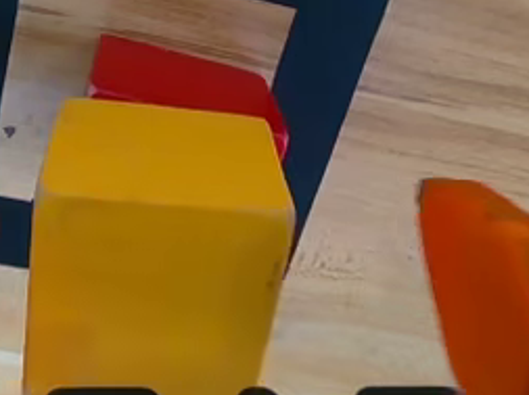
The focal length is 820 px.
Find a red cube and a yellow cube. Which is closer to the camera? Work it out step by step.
Red cube: at (187, 86), depth ≈ 17.7 cm
Yellow cube: at (155, 251), depth ≈ 12.1 cm
Comparison: 12.1 < 17.7
Answer: yellow cube
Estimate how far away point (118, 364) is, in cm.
12.9
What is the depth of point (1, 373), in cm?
22.9
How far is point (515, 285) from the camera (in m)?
0.112
